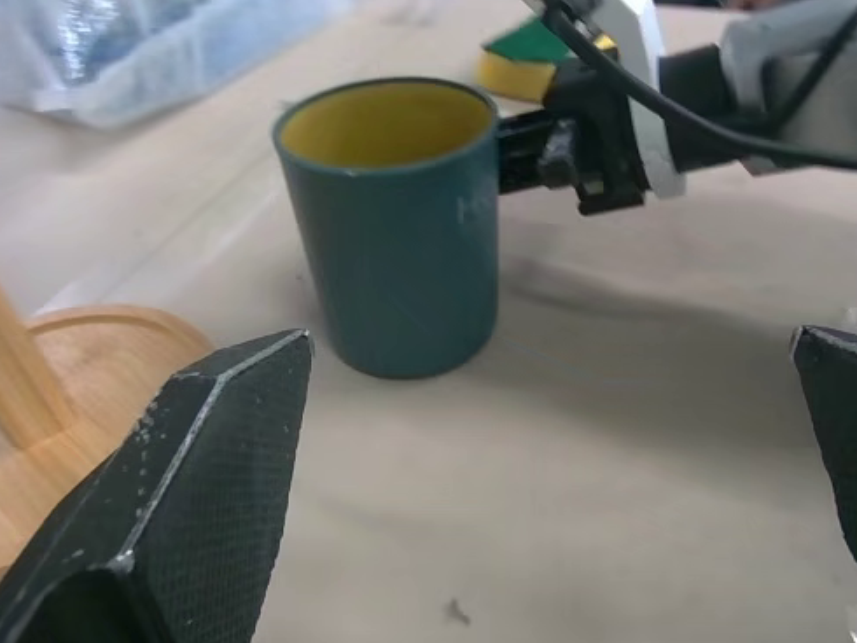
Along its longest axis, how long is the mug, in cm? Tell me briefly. Probably 11.4 cm.
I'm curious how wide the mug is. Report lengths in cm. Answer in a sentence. I'd estimate 7.1 cm.
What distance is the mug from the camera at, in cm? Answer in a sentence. The mug sits about 22.6 cm away.
